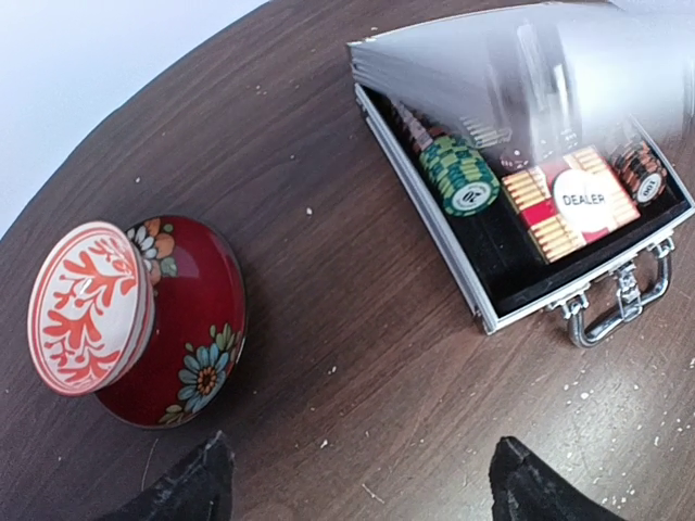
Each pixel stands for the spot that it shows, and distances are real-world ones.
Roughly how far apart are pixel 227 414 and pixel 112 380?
0.079 metres

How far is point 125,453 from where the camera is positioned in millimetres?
215

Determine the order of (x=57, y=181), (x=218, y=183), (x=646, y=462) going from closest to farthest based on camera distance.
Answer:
(x=646, y=462) < (x=218, y=183) < (x=57, y=181)

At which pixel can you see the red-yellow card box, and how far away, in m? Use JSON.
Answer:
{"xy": [543, 206], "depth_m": 0.214}

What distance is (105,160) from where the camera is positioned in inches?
12.22

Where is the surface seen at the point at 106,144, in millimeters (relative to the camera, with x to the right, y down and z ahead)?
(-272, -138, 318)

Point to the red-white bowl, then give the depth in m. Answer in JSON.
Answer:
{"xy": [92, 304], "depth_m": 0.227}

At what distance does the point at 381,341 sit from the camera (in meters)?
0.225

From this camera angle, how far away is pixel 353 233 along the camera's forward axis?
25.0 cm

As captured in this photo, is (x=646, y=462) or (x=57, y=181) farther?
(x=57, y=181)

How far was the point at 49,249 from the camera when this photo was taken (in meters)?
0.285

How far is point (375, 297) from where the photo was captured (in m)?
0.235

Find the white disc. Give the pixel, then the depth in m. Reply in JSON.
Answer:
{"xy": [583, 199], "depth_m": 0.211}

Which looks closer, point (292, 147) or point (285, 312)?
point (285, 312)

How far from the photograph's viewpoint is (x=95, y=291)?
0.748 feet

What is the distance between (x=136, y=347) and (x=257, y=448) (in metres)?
0.099

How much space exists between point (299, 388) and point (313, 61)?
293 millimetres

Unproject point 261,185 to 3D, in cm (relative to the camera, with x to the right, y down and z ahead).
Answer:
(-7.4, -6.7, 27.2)

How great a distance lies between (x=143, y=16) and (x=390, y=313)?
403 mm

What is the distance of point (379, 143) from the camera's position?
272 mm
